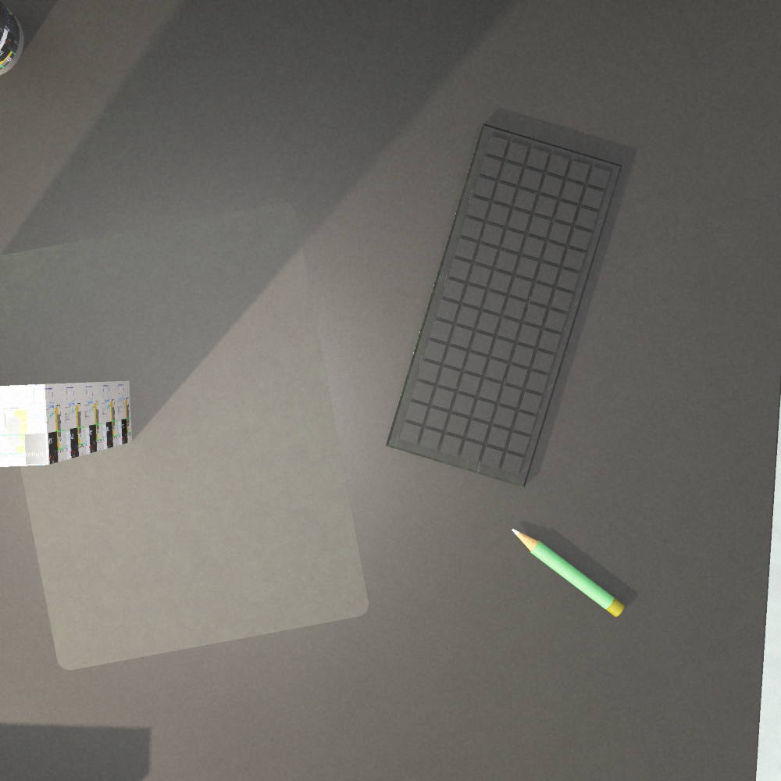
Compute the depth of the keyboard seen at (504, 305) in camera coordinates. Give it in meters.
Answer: 1.26
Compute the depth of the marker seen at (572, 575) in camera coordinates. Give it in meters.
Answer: 1.26
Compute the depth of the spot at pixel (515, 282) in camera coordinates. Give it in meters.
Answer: 1.25
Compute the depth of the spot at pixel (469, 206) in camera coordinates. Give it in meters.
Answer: 1.25
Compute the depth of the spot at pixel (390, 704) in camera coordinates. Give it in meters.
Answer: 1.28
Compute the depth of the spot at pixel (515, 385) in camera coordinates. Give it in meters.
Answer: 1.26
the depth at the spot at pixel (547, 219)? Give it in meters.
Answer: 1.26
